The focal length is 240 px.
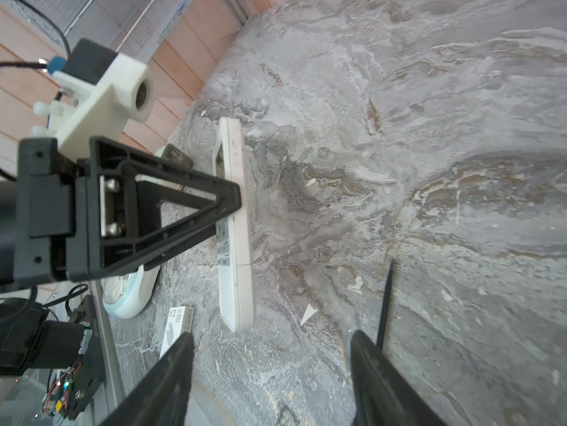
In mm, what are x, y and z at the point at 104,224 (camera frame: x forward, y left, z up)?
(107, 85, -5)

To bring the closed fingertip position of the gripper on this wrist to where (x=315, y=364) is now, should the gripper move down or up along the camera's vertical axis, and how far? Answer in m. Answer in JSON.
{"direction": "down", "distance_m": 0.064}

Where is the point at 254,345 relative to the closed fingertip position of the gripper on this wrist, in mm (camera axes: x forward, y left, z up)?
(132, 22, -69)

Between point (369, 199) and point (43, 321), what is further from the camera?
point (43, 321)

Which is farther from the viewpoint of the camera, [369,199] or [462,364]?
[369,199]

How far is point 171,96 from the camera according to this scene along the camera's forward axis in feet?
2.05

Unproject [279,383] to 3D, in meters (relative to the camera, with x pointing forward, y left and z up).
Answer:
(0.201, 0.004, -0.133)

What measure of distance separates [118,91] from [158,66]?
1.825ft

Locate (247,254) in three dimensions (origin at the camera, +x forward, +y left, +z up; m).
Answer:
(0.150, 0.023, -0.024)

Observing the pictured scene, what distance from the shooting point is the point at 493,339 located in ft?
0.49

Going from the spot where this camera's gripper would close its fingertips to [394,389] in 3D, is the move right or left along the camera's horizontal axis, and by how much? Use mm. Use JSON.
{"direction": "right", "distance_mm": 37}

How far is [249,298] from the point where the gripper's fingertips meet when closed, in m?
0.05

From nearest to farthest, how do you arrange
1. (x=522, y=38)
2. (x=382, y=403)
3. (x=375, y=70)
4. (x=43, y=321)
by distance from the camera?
(x=382, y=403), (x=522, y=38), (x=375, y=70), (x=43, y=321)

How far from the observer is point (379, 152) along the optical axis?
0.24 meters

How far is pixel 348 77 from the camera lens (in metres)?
0.32

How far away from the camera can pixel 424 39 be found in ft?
0.89

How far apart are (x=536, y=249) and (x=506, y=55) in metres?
0.17

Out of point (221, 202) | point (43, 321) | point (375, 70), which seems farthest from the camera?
point (43, 321)

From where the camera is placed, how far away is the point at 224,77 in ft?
1.81

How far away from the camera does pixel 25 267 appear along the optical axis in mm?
95

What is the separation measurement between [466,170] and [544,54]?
10.8 centimetres

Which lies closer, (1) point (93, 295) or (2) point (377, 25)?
(2) point (377, 25)

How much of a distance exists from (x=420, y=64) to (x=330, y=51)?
0.15 metres

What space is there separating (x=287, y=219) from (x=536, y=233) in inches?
7.50

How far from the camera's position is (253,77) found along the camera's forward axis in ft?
1.55

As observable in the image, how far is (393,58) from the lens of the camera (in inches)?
11.24

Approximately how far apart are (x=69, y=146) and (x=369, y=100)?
282 millimetres
